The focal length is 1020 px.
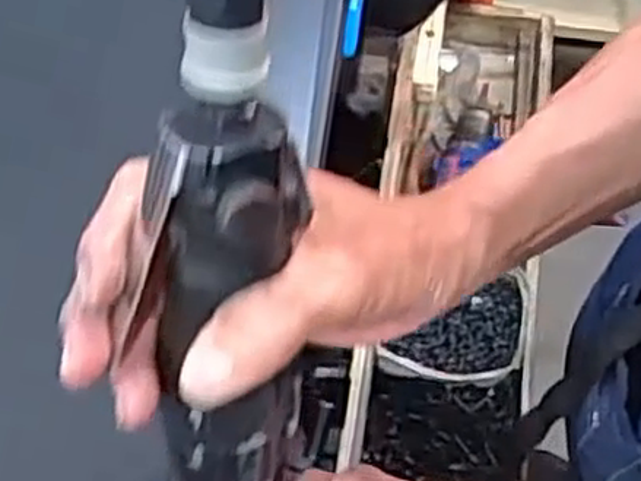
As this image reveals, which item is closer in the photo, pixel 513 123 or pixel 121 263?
pixel 121 263

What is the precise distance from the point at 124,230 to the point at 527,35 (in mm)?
774

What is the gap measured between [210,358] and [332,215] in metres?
0.07

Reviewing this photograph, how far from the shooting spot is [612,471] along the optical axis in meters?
0.54

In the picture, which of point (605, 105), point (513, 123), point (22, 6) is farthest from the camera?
point (513, 123)

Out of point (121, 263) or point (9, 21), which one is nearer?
point (121, 263)

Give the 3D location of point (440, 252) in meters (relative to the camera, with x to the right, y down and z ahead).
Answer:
(0.044, 0.004, 0.372)

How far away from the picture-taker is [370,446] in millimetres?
818

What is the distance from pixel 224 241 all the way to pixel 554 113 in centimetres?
17.4

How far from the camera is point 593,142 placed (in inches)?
16.20

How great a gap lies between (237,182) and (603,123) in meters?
0.18

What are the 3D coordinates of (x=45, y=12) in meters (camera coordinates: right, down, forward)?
(-0.180, -0.150, 0.670)

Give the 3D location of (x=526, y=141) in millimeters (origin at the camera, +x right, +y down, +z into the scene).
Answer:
(85, -41, 411)

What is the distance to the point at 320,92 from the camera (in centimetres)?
70.6

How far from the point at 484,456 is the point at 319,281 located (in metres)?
0.52

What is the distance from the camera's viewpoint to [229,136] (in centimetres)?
30.7

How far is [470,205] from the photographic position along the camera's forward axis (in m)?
0.39

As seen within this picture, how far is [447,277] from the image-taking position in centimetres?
37.6

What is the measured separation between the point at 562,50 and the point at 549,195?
1.35 metres

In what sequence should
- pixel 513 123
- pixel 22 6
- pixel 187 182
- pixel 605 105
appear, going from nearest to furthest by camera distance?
pixel 187 182 < pixel 605 105 < pixel 22 6 < pixel 513 123

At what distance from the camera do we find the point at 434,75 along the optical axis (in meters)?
0.98

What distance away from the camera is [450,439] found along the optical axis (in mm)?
820
